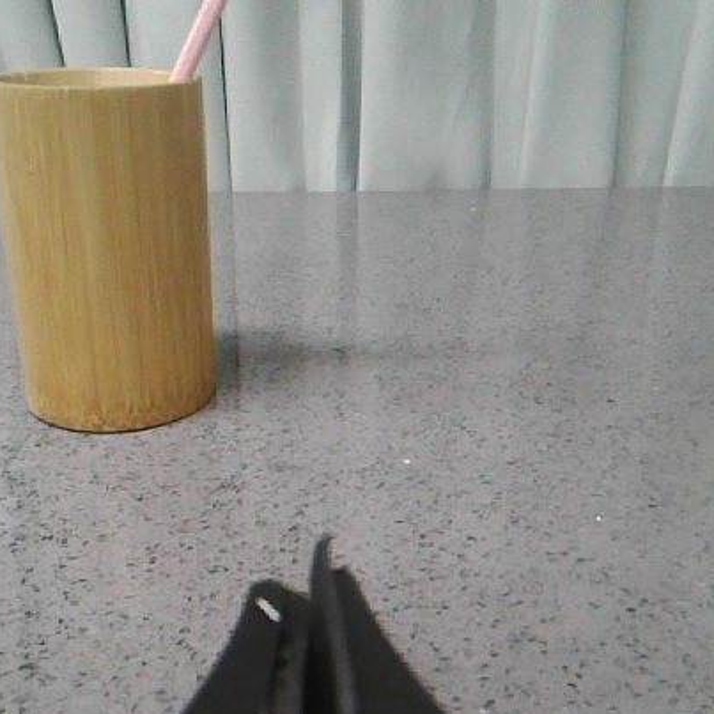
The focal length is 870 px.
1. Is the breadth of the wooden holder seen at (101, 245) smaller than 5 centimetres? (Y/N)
N
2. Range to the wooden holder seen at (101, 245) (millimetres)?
314 millimetres
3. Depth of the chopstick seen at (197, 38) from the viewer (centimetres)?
31.2 centimetres
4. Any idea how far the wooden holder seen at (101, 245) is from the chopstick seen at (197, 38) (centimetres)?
8.1 centimetres
